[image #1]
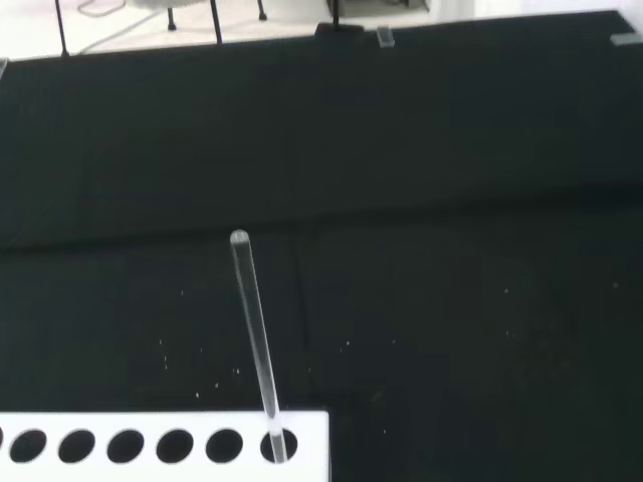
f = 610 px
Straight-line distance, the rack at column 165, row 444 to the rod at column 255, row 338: 4.6 inches.
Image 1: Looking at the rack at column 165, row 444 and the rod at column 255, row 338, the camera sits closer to the rod.
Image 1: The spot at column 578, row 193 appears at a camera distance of 24.3 inches.
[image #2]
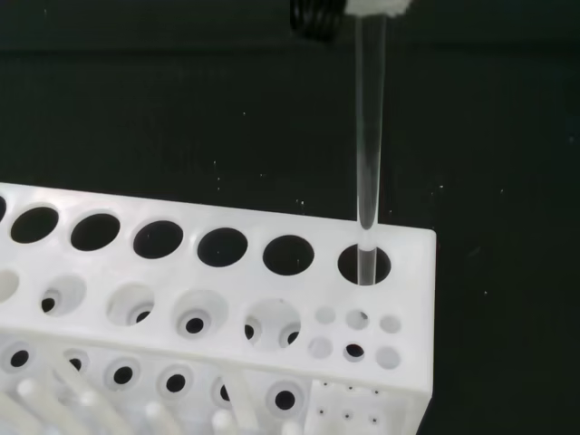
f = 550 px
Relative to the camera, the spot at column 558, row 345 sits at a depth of 11.6 inches.
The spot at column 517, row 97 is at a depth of 16.1 inches.
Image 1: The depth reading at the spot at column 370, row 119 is 27.6 inches.
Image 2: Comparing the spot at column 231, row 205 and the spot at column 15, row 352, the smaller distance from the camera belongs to the spot at column 15, row 352.
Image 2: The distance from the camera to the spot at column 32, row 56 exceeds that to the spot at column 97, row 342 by 10.1 inches.
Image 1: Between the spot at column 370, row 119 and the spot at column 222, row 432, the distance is 17.1 inches.
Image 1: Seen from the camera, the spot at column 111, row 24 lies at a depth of 89.8 inches.
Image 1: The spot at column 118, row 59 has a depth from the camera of 31.3 inches.
